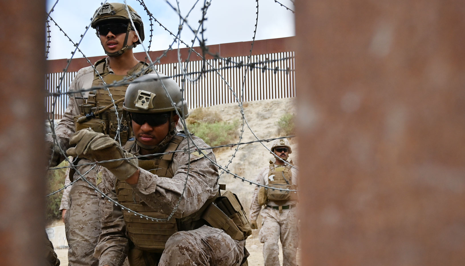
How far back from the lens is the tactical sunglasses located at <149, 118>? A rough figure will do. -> 2.8 m or so.
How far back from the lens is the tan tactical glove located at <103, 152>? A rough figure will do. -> 2.3 m or so.
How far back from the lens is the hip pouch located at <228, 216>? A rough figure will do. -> 2.9 m or so.
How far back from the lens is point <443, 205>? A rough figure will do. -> 1.3 m or so.
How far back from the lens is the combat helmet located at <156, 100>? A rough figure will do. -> 2.8 m or so.
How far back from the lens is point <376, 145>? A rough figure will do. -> 1.3 m or so.
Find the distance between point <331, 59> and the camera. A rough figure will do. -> Maybe 1.4 m.
